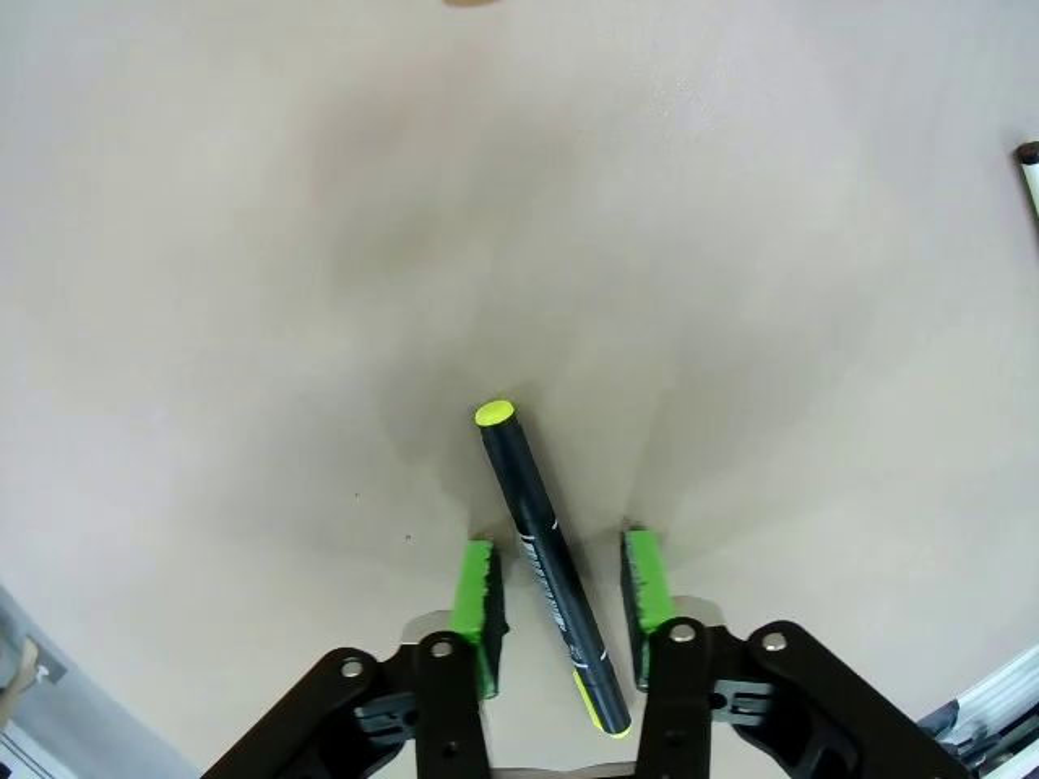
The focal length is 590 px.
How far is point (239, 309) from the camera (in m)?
0.132
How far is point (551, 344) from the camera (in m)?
0.134
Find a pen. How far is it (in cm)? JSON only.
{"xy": [551, 568], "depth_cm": 14.9}
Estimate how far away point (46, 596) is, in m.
0.185
